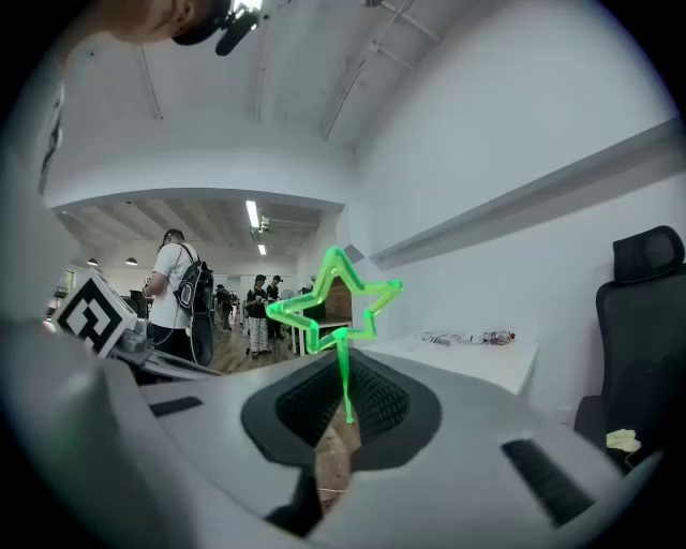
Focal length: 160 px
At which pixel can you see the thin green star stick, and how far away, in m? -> x=334, y=302, 3.08 m
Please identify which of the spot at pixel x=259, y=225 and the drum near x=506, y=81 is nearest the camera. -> I'd need a view that shows the drum, and this one doesn't.
